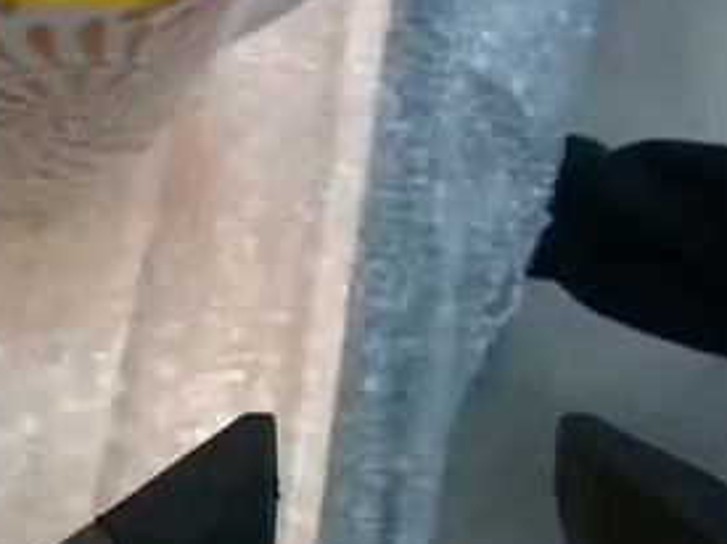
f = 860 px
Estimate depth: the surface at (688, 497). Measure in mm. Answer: approx. 80 mm
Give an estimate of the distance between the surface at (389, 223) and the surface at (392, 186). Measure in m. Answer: approx. 0.011 m
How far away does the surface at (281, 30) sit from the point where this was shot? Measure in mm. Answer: approx. 239 mm
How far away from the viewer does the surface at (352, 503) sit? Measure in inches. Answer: approx. 8.2 in
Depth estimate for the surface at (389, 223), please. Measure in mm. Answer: approx. 234 mm
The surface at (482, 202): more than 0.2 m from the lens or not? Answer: yep
